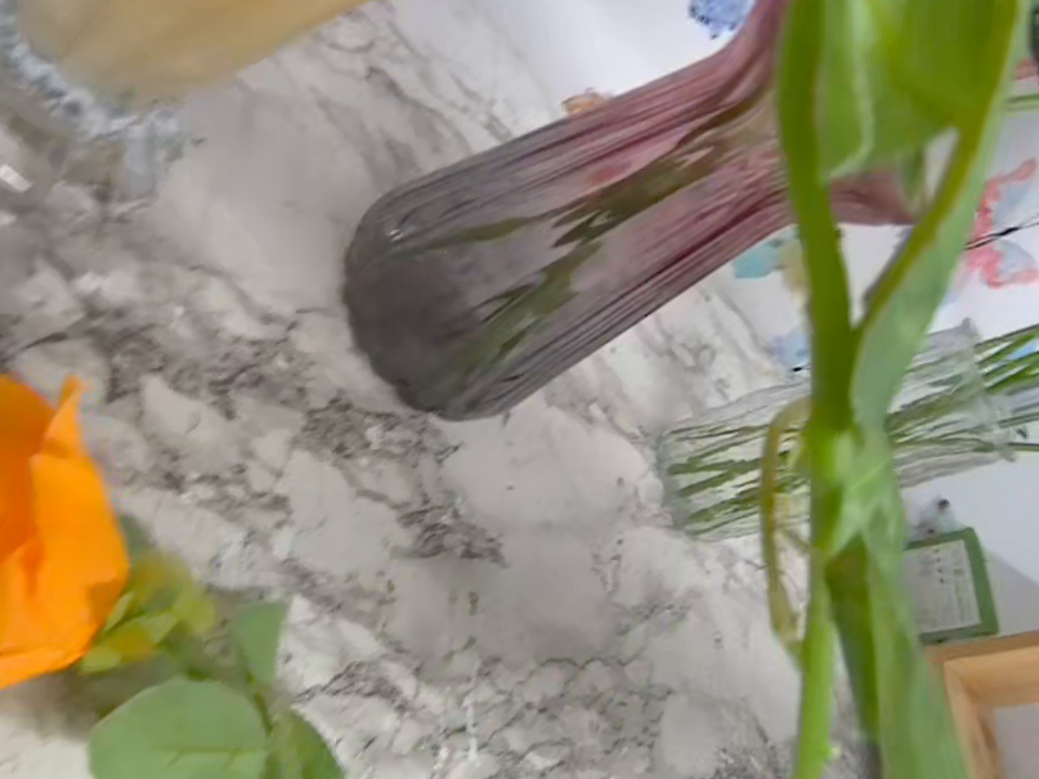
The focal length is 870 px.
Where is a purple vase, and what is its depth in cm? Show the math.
Location: (516, 258)
Edge pixels: (560, 121), (666, 302)
Size in the image = sqrt((666 - 560)**2 + (302 - 121)**2) = 210 px
Physical size ~ 7.4 cm
Depth = focal length * physical size / size in the image = 870 * 7.4 / 210 = 30.7 cm
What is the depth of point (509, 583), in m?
0.400
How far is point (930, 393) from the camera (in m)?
0.475
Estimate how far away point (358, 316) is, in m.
0.359
